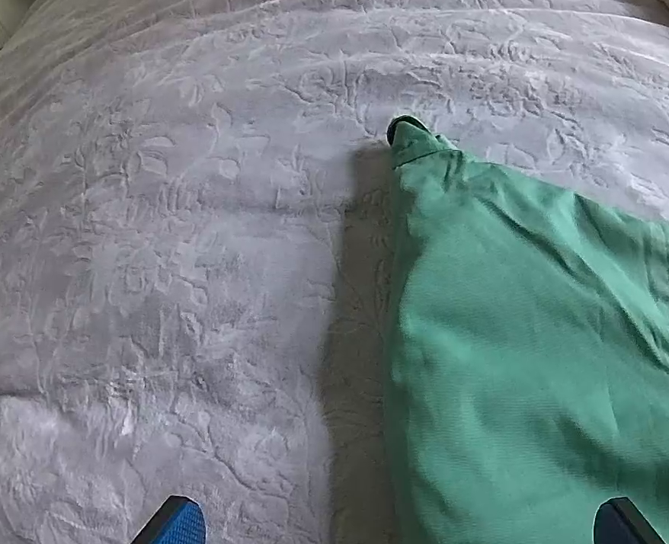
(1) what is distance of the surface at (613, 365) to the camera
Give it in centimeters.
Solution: 23.3 cm.
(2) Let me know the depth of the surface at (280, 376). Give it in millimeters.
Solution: 310 mm.
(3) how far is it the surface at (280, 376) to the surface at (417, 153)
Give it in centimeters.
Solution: 18.4 cm.
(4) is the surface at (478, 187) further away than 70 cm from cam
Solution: No.
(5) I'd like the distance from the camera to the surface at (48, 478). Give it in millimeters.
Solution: 298 mm.
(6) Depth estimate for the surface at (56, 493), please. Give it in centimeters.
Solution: 29.0 cm.
